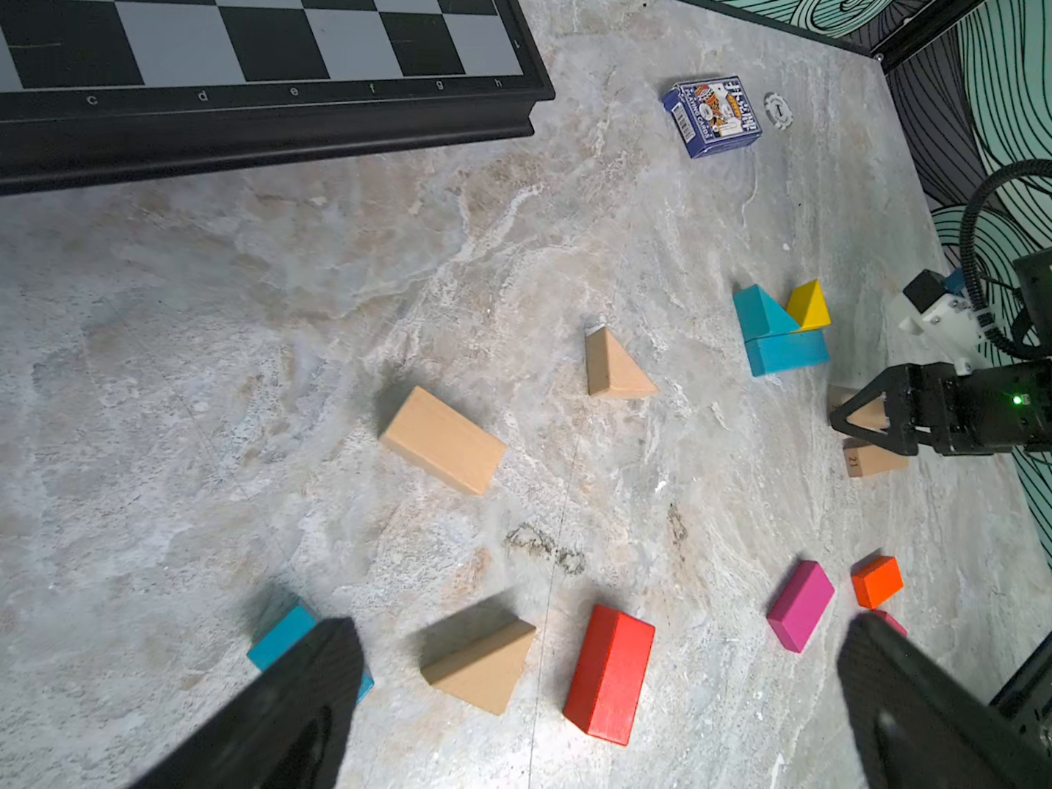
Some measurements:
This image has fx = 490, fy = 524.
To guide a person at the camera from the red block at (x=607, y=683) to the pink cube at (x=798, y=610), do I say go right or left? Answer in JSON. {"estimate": "right"}
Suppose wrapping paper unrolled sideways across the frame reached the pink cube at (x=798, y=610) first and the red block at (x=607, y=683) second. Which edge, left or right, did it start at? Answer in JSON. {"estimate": "right"}
